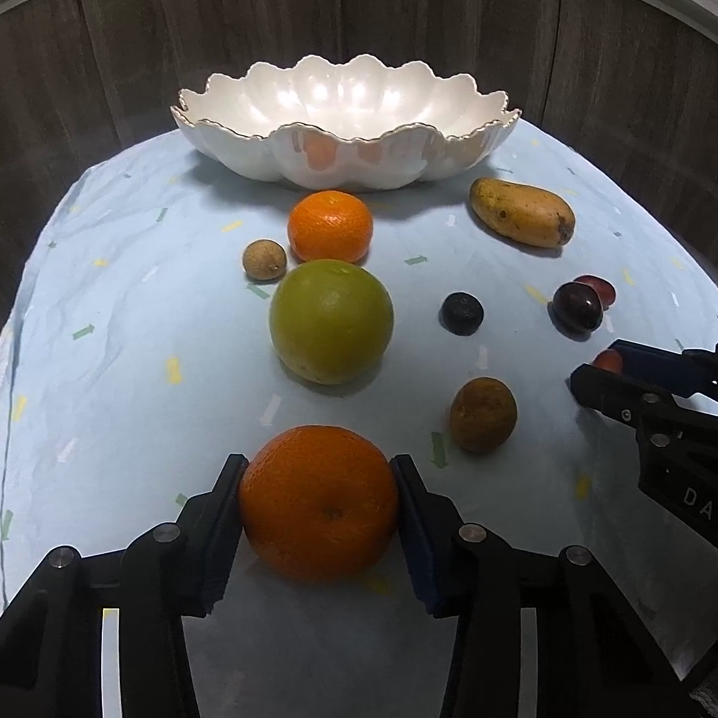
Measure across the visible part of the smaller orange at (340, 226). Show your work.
Physical span ≈ 4.4 cm
Endpoints: (287, 225), (373, 228)
Span in pixels = √((373 − 287)² + (228 − 225)²) = 86 px
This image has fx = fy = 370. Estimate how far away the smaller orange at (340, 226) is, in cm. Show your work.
Distance from the camera = focal length × physical span / span in pixels = 370 × 4.4 / 86 = 18.9 cm
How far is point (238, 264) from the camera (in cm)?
19.8
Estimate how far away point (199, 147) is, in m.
0.215
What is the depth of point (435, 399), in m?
0.145
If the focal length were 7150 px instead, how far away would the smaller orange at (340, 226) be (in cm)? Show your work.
Distance from the camera = focal length × physical span / span in pixels = 7150 × 4.4 / 86 = 365.8 cm
